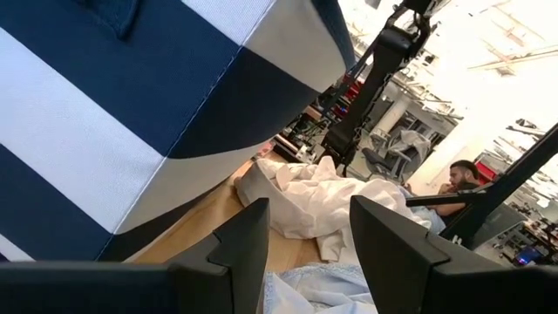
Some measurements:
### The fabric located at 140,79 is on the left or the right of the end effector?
Confirmed: left.

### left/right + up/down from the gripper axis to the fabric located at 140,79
It's 77 mm to the left and 45 mm up in the gripper's frame.

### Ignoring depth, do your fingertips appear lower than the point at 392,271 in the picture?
No.

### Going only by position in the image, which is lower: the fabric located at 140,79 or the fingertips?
In the image, the fingertips appear lower than the fabric located at 140,79.

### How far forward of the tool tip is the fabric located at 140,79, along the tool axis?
The fabric located at 140,79: 41 mm.

